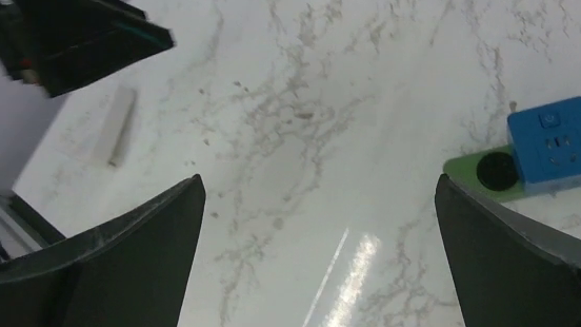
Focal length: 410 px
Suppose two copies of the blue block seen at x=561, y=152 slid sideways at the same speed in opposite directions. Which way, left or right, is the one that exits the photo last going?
left
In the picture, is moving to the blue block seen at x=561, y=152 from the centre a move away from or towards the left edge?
away from
